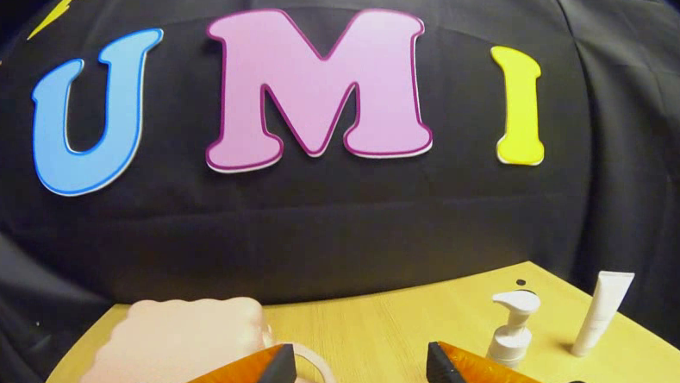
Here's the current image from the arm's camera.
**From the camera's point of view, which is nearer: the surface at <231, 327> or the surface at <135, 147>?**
the surface at <231, 327>

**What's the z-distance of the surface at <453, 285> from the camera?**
21.2 in

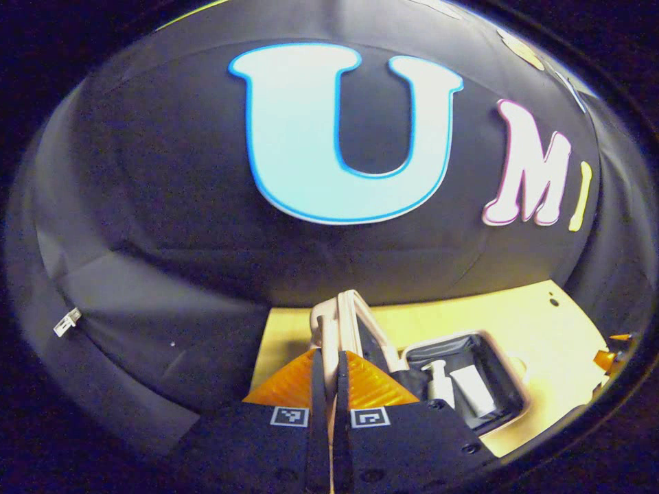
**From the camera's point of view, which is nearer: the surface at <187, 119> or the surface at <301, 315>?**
the surface at <187, 119>

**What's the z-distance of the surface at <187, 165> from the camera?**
9.6 in

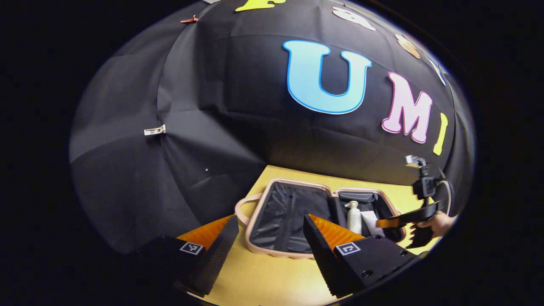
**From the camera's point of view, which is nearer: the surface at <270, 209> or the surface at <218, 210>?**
the surface at <270, 209>

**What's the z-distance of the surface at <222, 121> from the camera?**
20.5 in

